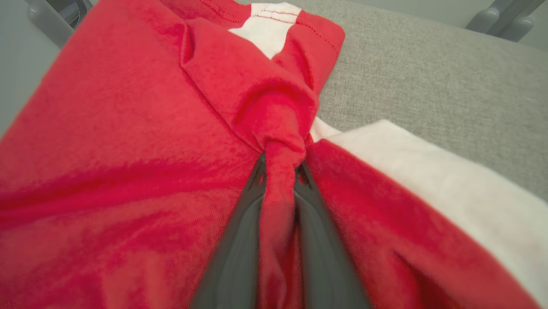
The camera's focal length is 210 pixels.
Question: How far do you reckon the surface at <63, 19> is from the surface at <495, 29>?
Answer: 84.0 cm

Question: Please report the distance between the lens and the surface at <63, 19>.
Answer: 37.9 cm

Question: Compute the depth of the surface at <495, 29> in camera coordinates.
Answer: 37.4 cm

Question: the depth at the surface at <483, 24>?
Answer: 37.5 cm

